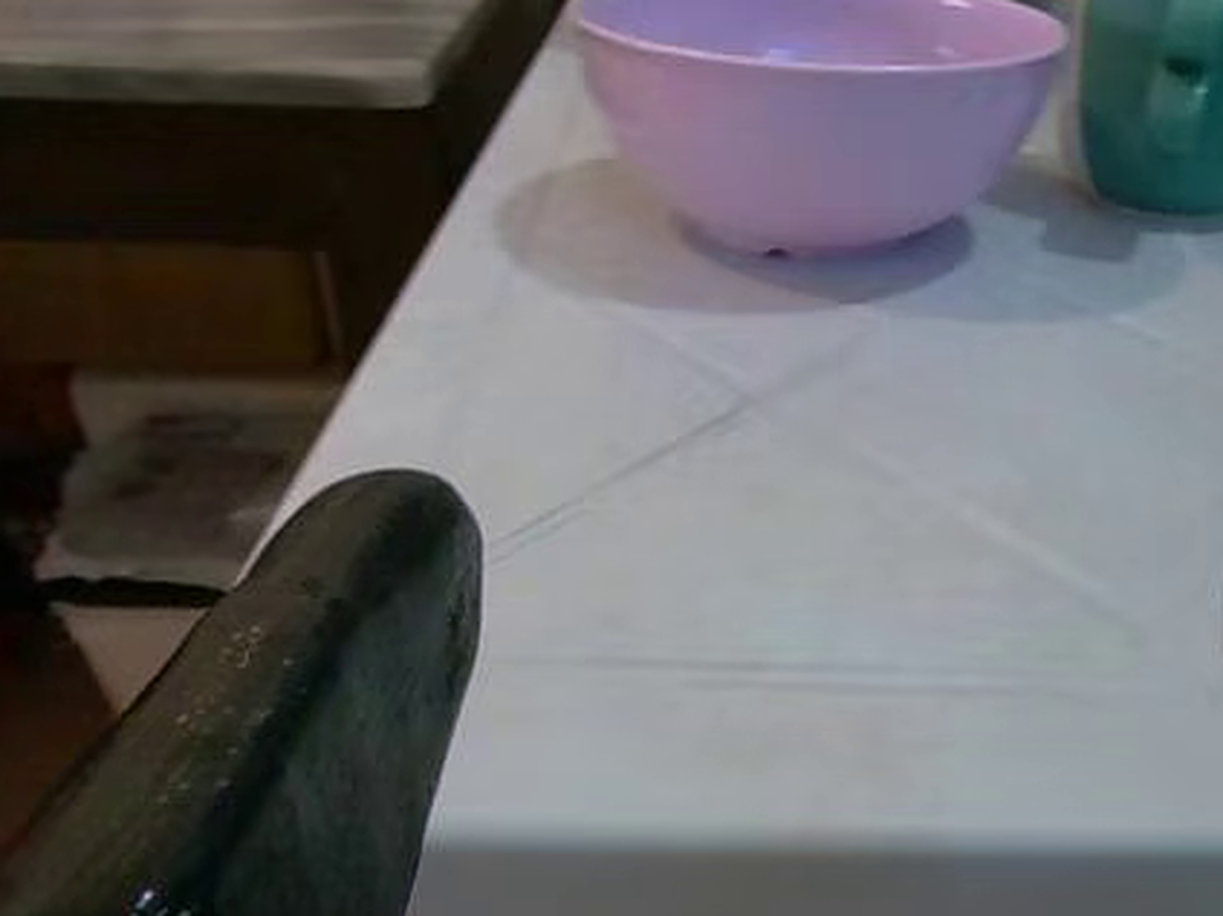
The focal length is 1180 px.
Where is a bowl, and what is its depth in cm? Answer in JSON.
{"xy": [810, 114], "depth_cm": 28.6}
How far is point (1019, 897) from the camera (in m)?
0.171
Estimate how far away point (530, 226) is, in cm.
35.4
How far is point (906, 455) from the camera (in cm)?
25.3
